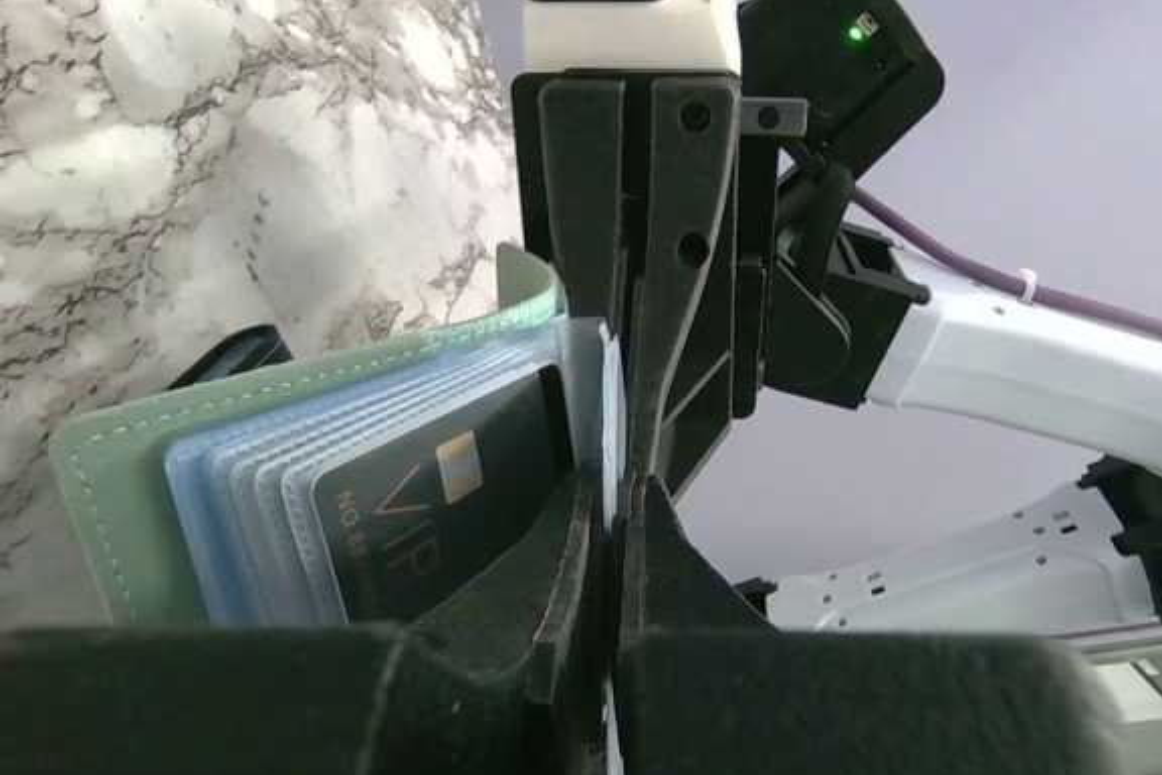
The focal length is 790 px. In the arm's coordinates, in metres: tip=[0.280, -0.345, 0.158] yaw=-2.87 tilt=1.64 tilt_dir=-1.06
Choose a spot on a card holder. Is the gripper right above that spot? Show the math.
Card holder: at (105, 453)
Where the gripper would land: (520, 511)
Error right in the picture: about -0.046 m
Error up in the picture: about -0.021 m (measured in the arm's xy plane; from this camera angle, the point appears above the landing spot)
Picture right, in the arm's axes = (cos(yaw), sin(yaw)) = (cos(-2.87), sin(-2.87)) = (-0.963, -0.268)
Picture up, in the arm's axes = (-sin(yaw), cos(yaw)) = (0.268, -0.963)
Move = error right * picture right + error up * picture up = -0.046 * (-0.963, -0.268) + (-0.021) * (0.268, -0.963) = (0.039, 0.033) m
Goal = tip + move = (0.280, -0.345) + (0.039, 0.033) = (0.319, -0.312) m
Length of the move = sqrt(0.039^2 + 0.033^2) = 0.051 m
Lined up (within 0.02 m)? 0.051 >= 0.02, so no
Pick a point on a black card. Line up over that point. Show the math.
Black card: at (432, 503)
Where the gripper would land: (520, 511)
Error right in the picture: about -0.015 m
Error up in the picture: about -0.010 m
Picture right, in the arm's axes = (cos(yaw), sin(yaw)) = (cos(-2.87), sin(-2.87)) = (-0.963, -0.268)
Picture up, in the arm's axes = (-sin(yaw), cos(yaw)) = (0.268, -0.963)
Move = error right * picture right + error up * picture up = -0.015 * (-0.963, -0.268) + (-0.010) * (0.268, -0.963) = (0.012, 0.014) m
Goal = tip + move = (0.280, -0.345) + (0.012, 0.014) = (0.292, -0.331) m
Length of the move = sqrt(0.012^2 + 0.014^2) = 0.018 m
Lined up before the move (within 0.02 m)? 0.018 < 0.02, so yes
